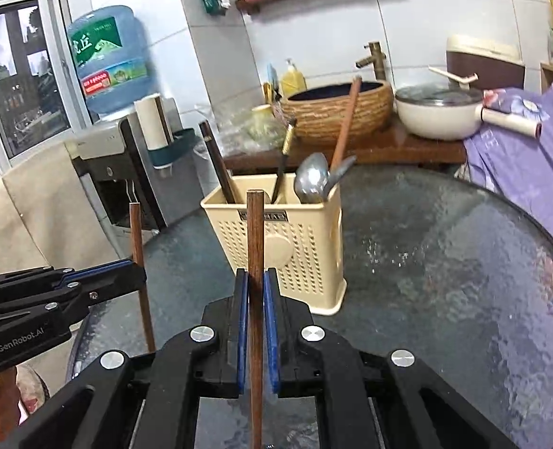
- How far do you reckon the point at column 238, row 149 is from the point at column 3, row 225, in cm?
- 90.1 centimeters.
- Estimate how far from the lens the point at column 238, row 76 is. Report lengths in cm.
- 106.2 centimeters.
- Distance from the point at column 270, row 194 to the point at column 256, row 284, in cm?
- 23.9 centimeters.
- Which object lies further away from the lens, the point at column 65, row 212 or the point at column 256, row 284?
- The point at column 65, row 212.
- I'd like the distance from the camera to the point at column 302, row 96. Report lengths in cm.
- 101.3 centimeters.
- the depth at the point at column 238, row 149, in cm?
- 98.2 centimeters.
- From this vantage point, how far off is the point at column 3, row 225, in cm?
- 66.9 centimeters.
